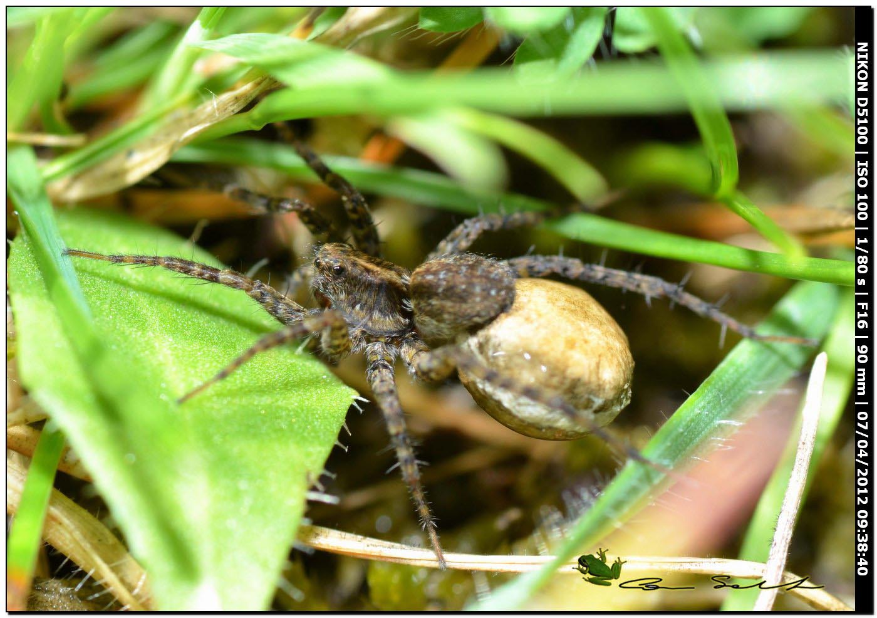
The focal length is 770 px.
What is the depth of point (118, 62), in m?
0.025
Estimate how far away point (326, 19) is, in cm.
2.1
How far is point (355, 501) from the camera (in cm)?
2.4
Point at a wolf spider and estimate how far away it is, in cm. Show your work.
Location: (408, 308)
Endpoints: (71, 250), (802, 340)
Size in the image = sqrt((802 - 71)**2 + (340 - 250)**2) = 737 px
Real size ~ 2.3 cm
Depth = focal length * real size / size in the image = 770 * 2.3 / 737 = 2.4 cm
